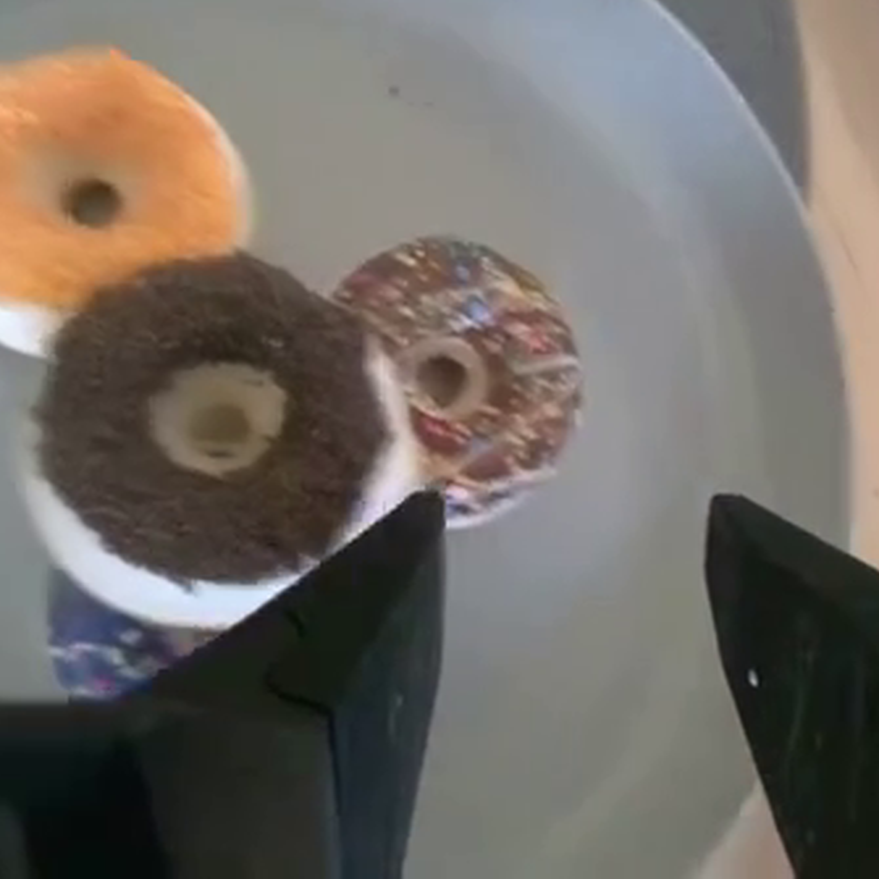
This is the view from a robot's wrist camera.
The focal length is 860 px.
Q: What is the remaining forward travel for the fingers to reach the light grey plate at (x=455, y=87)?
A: 7.8 centimetres.
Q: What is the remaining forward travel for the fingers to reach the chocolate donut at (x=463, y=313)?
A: 4.0 centimetres.
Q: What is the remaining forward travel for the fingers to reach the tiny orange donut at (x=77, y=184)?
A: 3.0 centimetres.
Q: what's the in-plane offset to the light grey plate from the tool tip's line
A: Left by 1.7 centimetres, up by 5.5 centimetres.
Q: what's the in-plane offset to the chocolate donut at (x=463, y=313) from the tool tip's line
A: Left by 1.5 centimetres, up by 2.1 centimetres.
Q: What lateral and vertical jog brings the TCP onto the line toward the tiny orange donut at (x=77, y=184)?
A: Left by 7.0 centimetres, up by 4.2 centimetres.
